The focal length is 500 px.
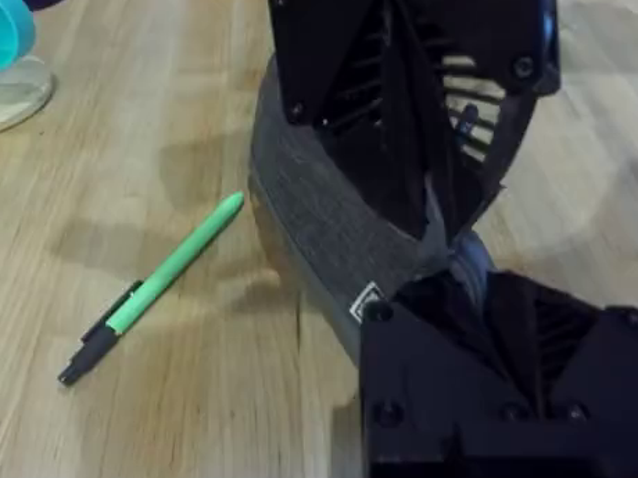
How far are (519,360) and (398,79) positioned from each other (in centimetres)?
9.4

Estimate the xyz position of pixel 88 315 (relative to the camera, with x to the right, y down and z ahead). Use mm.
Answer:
(-126, 42, 285)

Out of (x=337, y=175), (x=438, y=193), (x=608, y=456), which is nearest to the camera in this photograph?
(x=608, y=456)

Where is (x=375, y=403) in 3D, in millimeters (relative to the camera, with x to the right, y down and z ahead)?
(14, 42, 126)

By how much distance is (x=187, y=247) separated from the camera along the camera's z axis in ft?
0.986

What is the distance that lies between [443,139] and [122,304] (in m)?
0.202

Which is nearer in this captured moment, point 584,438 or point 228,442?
point 584,438

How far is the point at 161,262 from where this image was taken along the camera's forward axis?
1.003 feet

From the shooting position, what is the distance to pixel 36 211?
33.3cm

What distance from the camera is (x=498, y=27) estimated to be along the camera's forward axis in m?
0.131

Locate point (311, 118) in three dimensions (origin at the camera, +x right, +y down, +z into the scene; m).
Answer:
(-0.002, -0.040, 0.169)

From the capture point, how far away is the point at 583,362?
5.39 inches

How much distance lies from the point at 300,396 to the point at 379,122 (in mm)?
147

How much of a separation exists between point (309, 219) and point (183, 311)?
9.6 centimetres

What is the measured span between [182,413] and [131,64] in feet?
1.012

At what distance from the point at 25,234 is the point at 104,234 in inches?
1.89

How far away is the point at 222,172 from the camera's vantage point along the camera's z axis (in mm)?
351

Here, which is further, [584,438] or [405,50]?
[405,50]

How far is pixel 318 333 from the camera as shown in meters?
0.272

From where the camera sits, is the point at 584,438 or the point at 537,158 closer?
the point at 584,438

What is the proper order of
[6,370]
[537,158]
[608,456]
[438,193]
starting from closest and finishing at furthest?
[608,456], [438,193], [6,370], [537,158]

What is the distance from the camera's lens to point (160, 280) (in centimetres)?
28.8

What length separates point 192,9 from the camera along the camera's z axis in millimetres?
487
